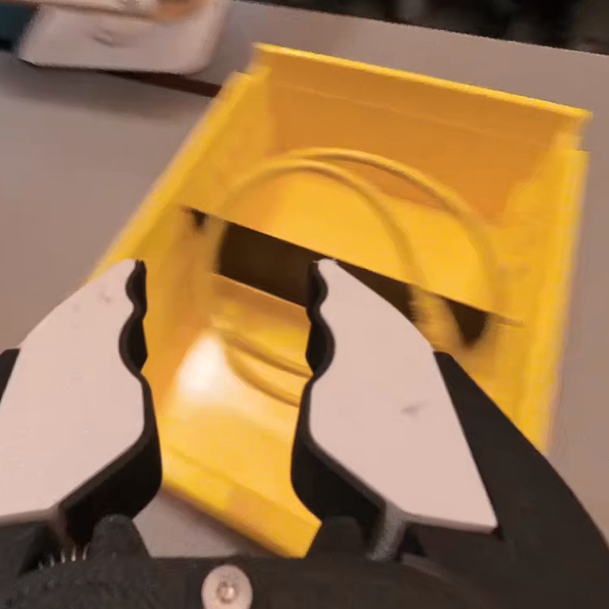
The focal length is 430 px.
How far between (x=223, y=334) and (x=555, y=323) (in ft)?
0.649

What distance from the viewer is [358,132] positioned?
1.139 ft

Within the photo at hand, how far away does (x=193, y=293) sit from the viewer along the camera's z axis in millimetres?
319

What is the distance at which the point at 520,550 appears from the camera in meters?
0.066

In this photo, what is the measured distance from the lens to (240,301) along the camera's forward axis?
1.083 feet

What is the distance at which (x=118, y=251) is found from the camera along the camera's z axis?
0.227 meters

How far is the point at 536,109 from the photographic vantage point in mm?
297

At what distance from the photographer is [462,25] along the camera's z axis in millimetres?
1702

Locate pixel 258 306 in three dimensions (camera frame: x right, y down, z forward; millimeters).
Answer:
(-40, 0, 329)

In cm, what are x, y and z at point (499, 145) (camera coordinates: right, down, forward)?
(12.6, -11.0, 32.3)

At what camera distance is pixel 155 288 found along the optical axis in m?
0.268

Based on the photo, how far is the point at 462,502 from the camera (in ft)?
0.230

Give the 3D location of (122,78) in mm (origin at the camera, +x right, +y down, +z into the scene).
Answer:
(-207, -254, 447)
